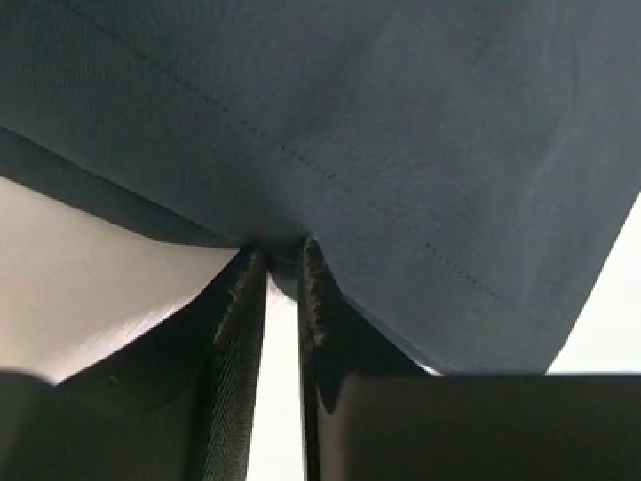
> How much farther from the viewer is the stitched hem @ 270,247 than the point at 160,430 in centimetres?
Approx. 10 cm
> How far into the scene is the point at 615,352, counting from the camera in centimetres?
Approx. 26 cm
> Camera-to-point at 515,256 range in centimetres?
Approx. 19 cm
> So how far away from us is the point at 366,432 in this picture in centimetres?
Approx. 3 cm
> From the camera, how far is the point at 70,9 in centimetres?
Approx. 11 cm
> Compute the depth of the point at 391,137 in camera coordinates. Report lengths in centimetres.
Approx. 15 cm
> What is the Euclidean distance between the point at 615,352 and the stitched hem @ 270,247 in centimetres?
Approx. 16 cm
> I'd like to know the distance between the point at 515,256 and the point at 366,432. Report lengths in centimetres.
Approx. 17 cm
